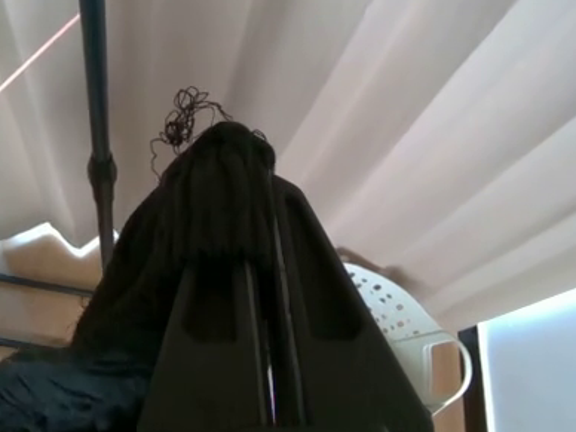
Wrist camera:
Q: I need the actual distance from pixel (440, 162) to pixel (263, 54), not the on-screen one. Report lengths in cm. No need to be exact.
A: The distance is about 35 centimetres.
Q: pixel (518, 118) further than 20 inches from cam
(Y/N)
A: Y
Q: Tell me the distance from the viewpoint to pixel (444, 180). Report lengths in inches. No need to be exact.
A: Depth: 34 inches.
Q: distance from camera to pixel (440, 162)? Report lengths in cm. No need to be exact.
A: About 83 centimetres from the camera.
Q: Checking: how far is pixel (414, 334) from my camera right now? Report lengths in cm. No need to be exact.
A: Its depth is about 119 centimetres.
